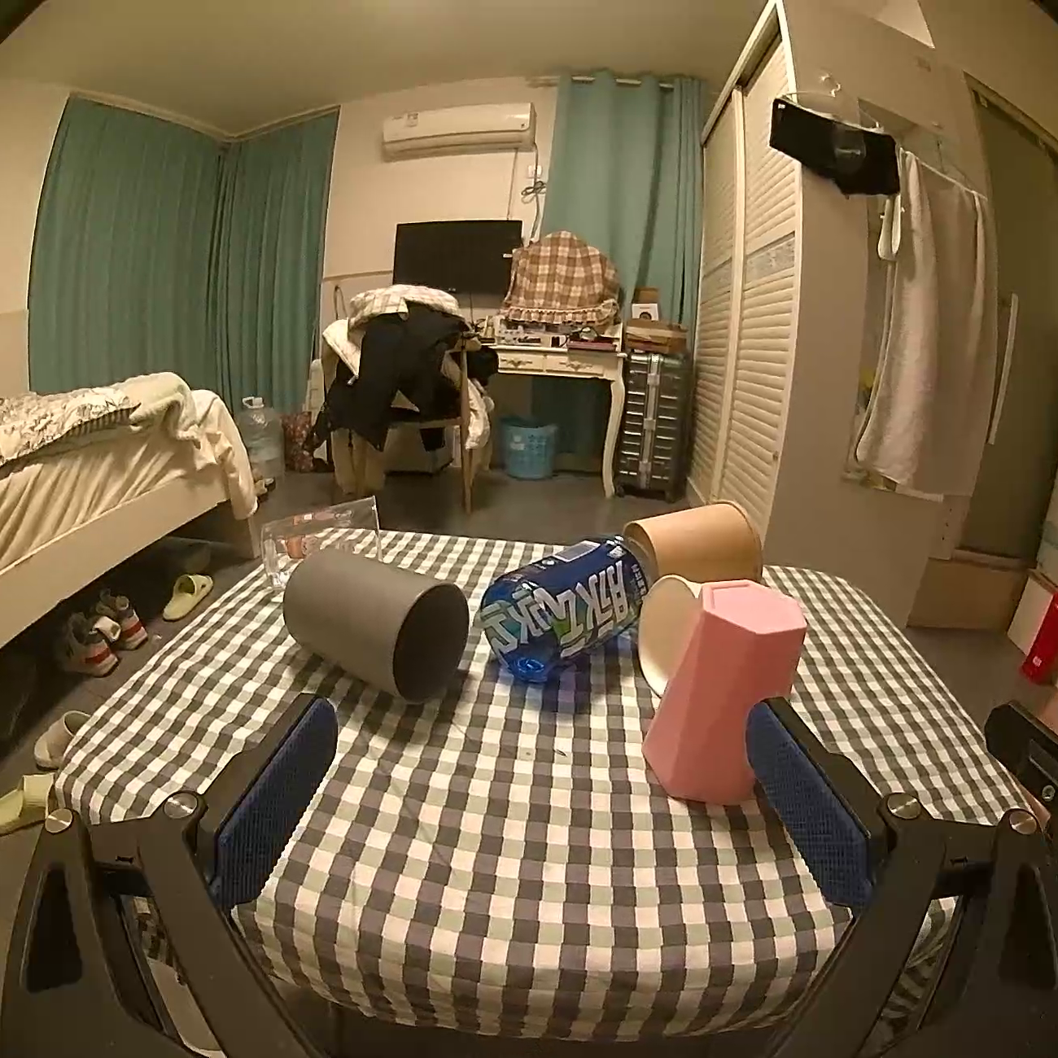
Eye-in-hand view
How much jaw opening does the blue can require? Roughly is fine. -> 59 mm.
Looking at this picture, how long is the blue can? Roughly is fine. -> 107 mm.
What depth would a depth sensor at the camera report for the brown paper cup at pixel <714, 541>? Roughly is fine. -> 350 mm.
